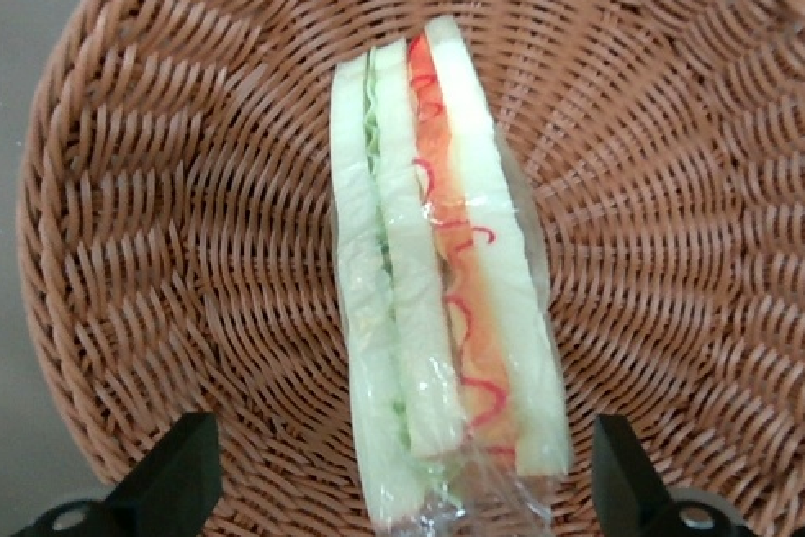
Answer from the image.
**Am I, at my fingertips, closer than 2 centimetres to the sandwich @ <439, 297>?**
no

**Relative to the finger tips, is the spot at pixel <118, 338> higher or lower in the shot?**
higher

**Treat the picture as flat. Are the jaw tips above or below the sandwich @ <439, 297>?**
below

